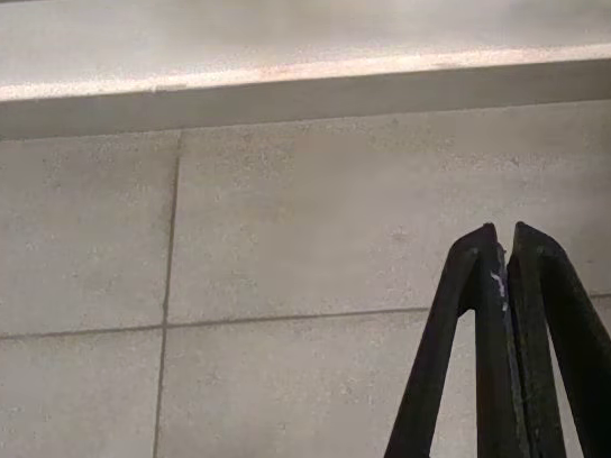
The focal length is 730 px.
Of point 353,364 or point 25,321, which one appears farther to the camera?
point 25,321

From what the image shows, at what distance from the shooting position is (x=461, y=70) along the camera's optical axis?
0.760m

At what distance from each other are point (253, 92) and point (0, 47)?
0.796 feet

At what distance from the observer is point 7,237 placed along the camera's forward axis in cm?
87.2

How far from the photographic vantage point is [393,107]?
0.824 m

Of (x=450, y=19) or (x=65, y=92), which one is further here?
(x=65, y=92)

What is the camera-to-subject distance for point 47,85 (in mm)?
836

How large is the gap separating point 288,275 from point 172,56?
24.9 centimetres

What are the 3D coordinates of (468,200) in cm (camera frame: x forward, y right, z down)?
(78.0, 17.5, -3.2)

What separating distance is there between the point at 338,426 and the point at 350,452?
0.029 m

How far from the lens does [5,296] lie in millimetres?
845

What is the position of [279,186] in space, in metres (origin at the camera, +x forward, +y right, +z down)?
(0.832, -0.026, -0.046)

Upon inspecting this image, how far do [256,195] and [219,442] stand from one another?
26.6cm

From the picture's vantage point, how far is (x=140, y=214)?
85.0 centimetres

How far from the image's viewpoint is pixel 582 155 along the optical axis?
0.769 meters

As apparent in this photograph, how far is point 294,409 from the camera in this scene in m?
0.734

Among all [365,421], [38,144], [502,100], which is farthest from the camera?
[38,144]

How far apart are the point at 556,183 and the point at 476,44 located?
16.8cm

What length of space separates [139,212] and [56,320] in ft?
0.465

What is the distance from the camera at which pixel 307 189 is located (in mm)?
824

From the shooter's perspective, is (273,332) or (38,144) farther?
(38,144)

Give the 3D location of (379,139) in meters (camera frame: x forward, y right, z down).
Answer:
(0.828, 0.083, -0.100)

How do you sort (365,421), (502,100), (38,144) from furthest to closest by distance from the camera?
(38,144)
(502,100)
(365,421)
